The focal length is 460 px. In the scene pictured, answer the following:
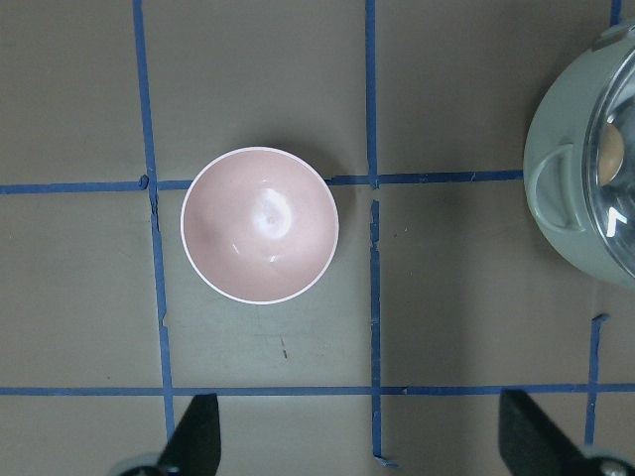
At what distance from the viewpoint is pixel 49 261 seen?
1.693ft

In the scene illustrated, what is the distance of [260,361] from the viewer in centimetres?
52.3

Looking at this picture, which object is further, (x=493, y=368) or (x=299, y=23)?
(x=493, y=368)

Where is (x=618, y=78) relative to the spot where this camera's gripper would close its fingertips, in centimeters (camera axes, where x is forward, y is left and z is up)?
(18.2, -21.1, 17.7)

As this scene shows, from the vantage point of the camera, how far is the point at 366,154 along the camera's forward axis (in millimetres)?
484

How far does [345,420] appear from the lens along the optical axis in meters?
0.528

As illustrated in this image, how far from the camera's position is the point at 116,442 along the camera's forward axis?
54.5cm

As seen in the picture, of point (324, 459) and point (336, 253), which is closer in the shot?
point (336, 253)

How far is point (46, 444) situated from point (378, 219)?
18.89 inches

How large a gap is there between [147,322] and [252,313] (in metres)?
0.121

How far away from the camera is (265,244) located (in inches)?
19.33

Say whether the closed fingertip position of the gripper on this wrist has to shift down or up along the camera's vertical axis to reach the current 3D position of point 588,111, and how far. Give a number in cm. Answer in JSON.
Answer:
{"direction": "up", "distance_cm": 15.5}

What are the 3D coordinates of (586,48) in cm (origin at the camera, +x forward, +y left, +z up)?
(45.9, -26.6, 19.0)

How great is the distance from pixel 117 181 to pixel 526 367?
0.494 metres

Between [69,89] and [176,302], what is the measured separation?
0.838ft

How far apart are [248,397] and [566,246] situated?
37.1 cm

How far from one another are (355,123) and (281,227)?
0.441 feet

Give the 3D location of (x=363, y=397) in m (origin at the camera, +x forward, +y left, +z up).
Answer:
(0.523, -0.047, -0.183)

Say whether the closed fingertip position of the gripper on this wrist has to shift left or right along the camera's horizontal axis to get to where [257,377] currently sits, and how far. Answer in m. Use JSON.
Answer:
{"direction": "left", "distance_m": 0.086}

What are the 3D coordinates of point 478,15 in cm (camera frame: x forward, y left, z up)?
(45.9, -15.7, 22.2)

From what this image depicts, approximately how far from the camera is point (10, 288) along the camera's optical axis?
1.714ft

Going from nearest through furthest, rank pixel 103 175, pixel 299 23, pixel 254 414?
pixel 299 23 → pixel 103 175 → pixel 254 414

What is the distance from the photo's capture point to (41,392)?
54.0 cm

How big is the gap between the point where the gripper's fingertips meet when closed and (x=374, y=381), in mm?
377

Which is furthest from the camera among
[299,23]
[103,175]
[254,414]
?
[254,414]

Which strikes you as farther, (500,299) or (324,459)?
(324,459)

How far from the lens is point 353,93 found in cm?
47.5
